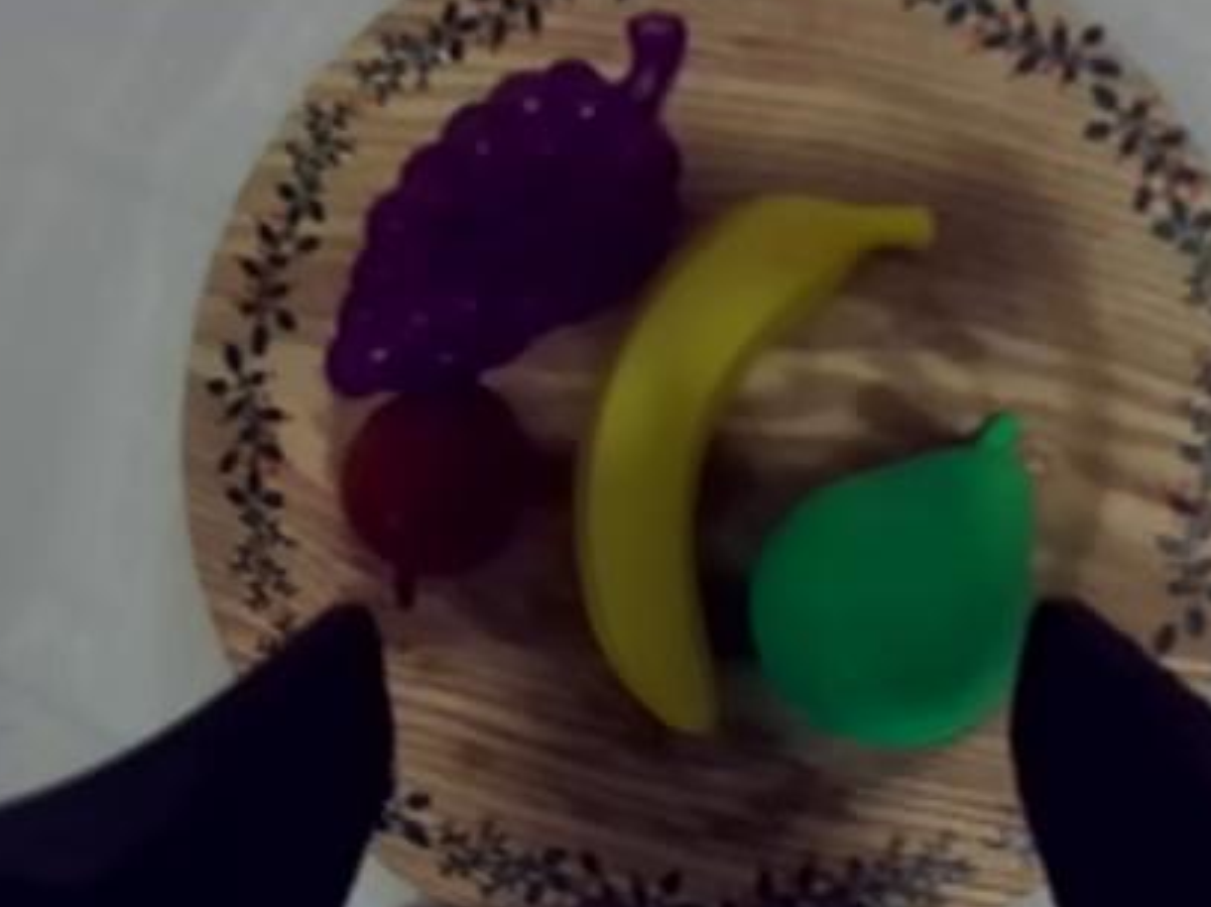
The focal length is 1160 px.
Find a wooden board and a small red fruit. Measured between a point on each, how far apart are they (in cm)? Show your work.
Wooden board: pixel (1117, 194), depth ~ 29.5 cm
Small red fruit: pixel (432, 480), depth ~ 27.9 cm
Offset in the image plane ~ 19.2 cm
Depth offset = 29.5 - 27.9 = 1.6 cm
Straight-line distance = sqrt(offset in the image plane**2 + depth offset**2) = sqrt(19.2**2 + 1.6**2) = 19.3 cm
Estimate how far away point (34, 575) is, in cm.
32.0
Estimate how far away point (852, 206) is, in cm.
29.4
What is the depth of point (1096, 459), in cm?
29.6
